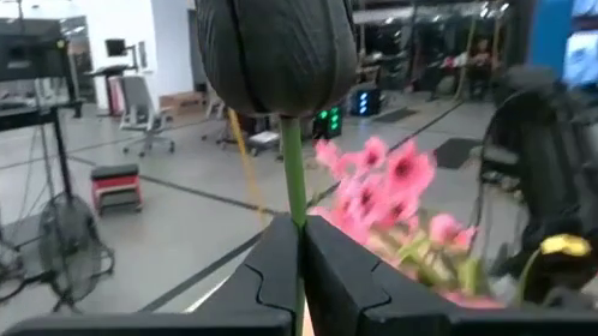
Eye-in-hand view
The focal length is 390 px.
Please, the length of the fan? 0.553 metres
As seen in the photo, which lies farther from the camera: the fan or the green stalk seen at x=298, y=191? the fan
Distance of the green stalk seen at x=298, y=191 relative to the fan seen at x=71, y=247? 2.181 metres
